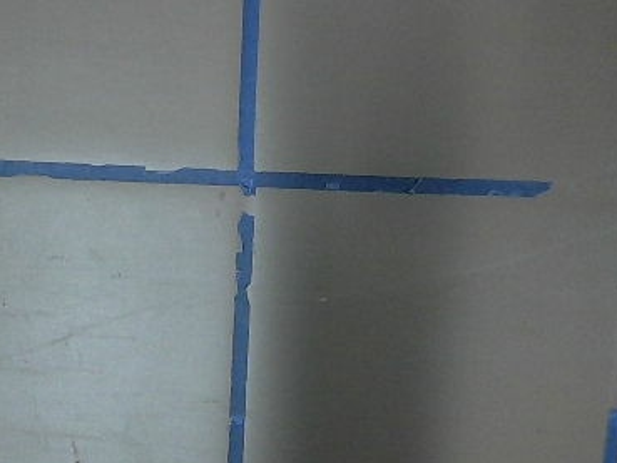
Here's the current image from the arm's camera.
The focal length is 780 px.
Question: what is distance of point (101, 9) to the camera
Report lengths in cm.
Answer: 45.9 cm

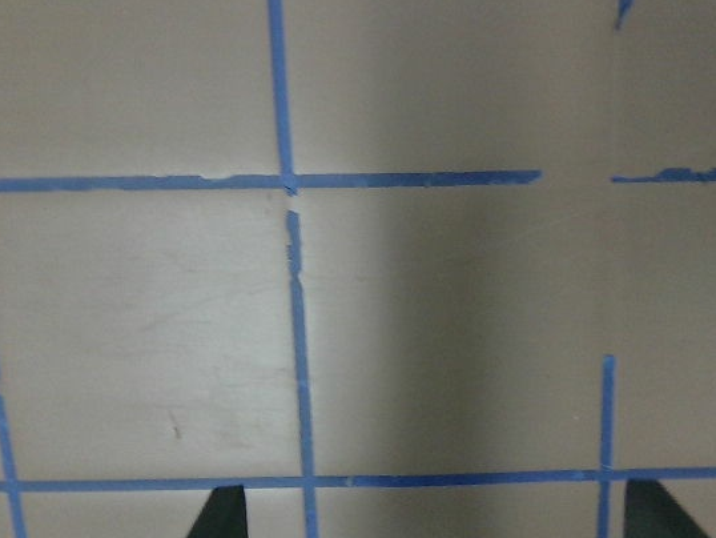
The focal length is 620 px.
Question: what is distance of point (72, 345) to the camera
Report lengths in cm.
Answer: 48.6 cm

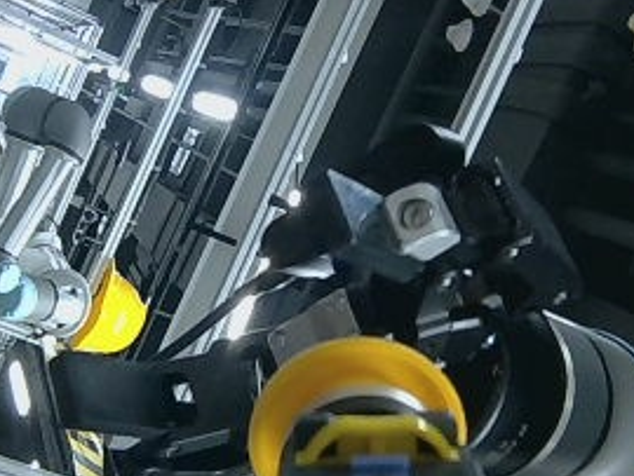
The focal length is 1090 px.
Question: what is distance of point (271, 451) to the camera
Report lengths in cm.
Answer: 18.1 cm

